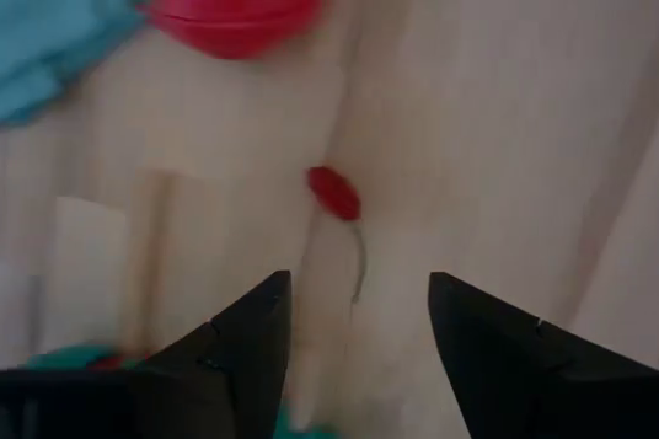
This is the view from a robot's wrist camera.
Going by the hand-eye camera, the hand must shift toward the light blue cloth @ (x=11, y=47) up.
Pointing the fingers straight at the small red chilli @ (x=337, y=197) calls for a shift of 0.4 centimeters left and 0.3 centimeters up.
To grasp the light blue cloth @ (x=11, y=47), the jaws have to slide left.
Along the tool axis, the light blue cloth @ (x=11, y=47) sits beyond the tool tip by 10.0 centimeters.
